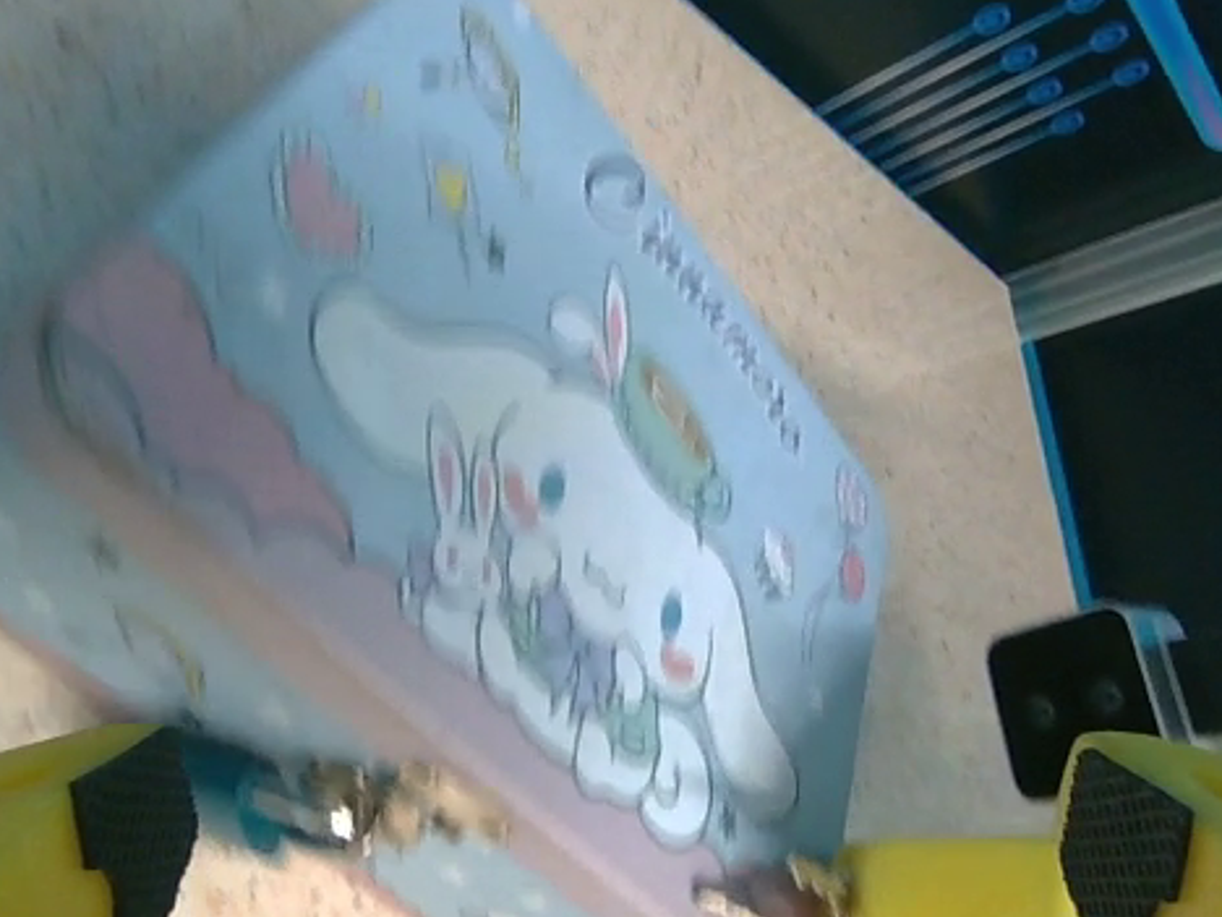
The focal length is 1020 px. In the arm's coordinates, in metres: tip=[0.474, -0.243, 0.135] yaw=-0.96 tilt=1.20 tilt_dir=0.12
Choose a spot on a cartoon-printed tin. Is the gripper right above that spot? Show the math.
Cartoon-printed tin: pixel (408, 455)
Where the gripper would land: (44, 846)
Offset right in the picture ≈ 0.004 m
Offset up in the picture ≈ 0.047 m
Picture right, in the arm's axes = (cos(yaw), sin(yaw)) = (cos(-0.96), sin(-0.96)) = (0.574, -0.819)
Picture up, in the arm's axes = (-sin(yaw), cos(yaw)) = (0.819, 0.574)
Move = offset right × picture right + offset up × picture up = 0.004 × (0.574, -0.819) + 0.047 × (0.819, 0.574) = (0.041, 0.024) m
Goal = tip + move = (0.474, -0.243) + (0.041, 0.024) = (0.515, -0.219) m
Length of the move = √(0.041² + 0.024²) = 0.048 m
Lined up (within 0.02 m)? 0.048 ≥ 0.02, so no
